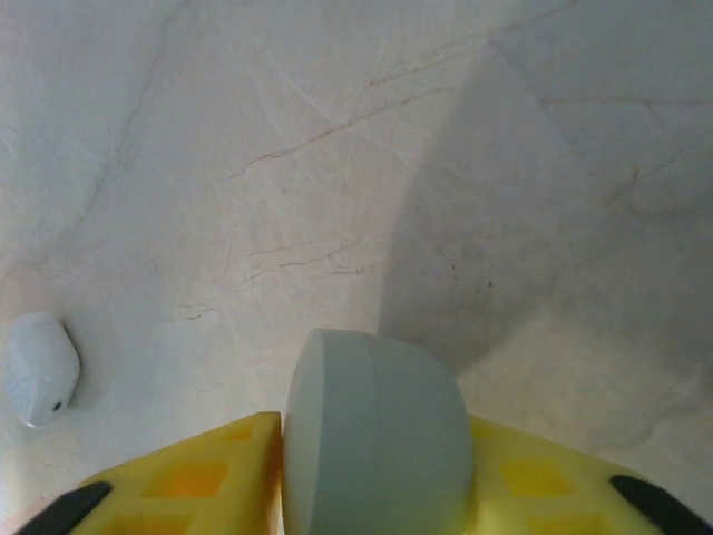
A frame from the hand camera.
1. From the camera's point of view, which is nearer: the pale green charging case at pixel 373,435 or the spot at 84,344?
It's the pale green charging case at pixel 373,435.
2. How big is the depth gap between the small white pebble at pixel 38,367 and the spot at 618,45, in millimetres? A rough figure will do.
134 mm.
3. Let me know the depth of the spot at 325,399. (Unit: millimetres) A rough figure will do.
I'd estimate 69 mm.
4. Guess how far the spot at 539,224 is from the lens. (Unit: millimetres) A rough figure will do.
Looks like 87 mm.
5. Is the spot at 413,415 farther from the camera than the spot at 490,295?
No.
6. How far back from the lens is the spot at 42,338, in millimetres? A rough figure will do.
Somewhere near 210 mm.
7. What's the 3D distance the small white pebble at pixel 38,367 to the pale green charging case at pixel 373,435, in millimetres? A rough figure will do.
Roughly 212 mm.
